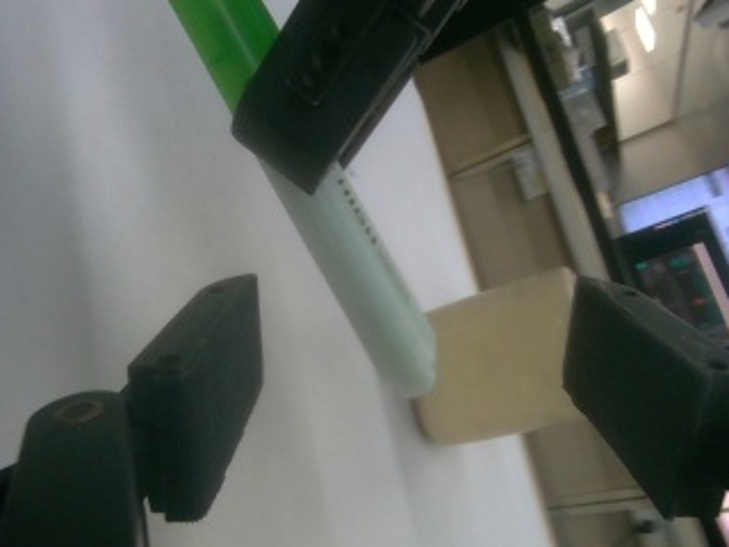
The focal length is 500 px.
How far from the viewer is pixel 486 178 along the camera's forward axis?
175.0cm

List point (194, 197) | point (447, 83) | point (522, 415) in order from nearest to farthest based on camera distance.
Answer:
point (194, 197) < point (522, 415) < point (447, 83)

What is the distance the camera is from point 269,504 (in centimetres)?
18.3

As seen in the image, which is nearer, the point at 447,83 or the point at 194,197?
the point at 194,197

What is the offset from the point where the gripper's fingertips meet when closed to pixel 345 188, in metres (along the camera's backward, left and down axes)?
(-0.005, 0.014, -0.027)

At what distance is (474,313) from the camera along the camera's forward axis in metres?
0.289

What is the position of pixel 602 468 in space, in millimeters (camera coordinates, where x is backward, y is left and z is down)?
(-1443, -700, 573)

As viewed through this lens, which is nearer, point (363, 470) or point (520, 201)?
point (363, 470)

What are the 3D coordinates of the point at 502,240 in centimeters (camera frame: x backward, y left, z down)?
(-173.4, -48.4, -11.6)

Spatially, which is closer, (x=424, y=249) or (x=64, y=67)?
(x=64, y=67)

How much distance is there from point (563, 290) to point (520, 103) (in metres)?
1.507

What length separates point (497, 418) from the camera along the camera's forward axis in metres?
0.279

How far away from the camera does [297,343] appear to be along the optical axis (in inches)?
9.08

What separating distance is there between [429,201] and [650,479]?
421 mm

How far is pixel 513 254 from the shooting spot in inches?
67.48

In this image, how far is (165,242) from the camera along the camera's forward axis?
182 mm

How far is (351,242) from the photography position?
11.7 cm

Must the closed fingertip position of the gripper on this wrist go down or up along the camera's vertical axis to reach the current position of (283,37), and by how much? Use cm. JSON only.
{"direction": "up", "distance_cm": 5.3}

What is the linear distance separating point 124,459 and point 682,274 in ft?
6.279

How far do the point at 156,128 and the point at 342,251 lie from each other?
0.408ft

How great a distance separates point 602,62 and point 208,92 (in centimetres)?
340.5

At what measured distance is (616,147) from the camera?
153.66 inches

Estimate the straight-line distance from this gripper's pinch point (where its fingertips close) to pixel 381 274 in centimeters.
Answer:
1.2

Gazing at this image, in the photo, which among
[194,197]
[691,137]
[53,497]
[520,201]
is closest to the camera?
[53,497]

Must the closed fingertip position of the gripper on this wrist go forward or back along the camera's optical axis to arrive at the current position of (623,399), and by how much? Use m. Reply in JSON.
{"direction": "back", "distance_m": 0.030}

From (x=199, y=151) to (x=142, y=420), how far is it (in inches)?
6.73

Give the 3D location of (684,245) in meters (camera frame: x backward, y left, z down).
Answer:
(-1.634, -1.069, -0.095)
